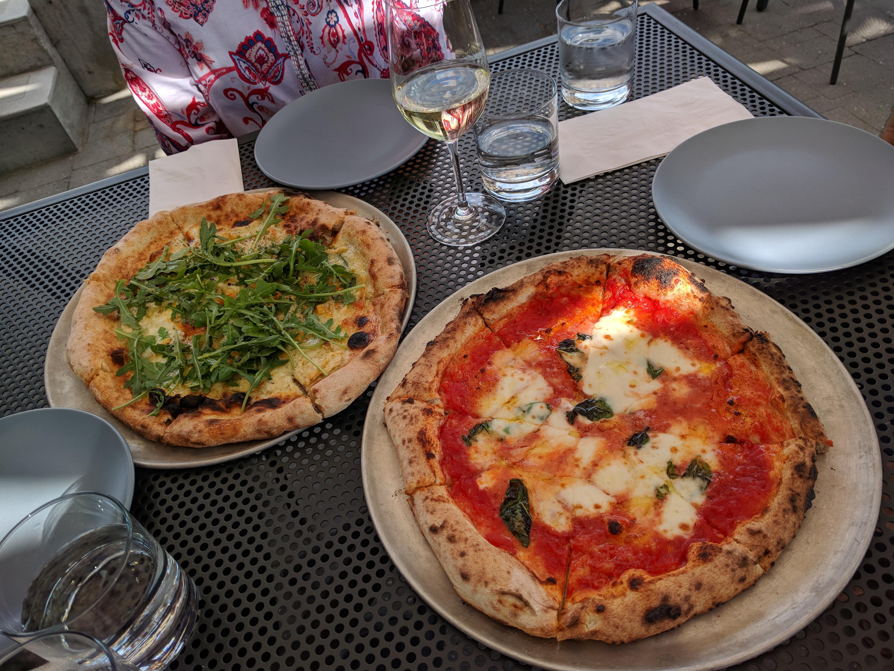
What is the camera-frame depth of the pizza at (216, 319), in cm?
59.6
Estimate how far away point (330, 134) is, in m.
0.75
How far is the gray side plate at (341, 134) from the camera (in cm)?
76.2
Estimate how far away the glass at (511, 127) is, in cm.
64.1
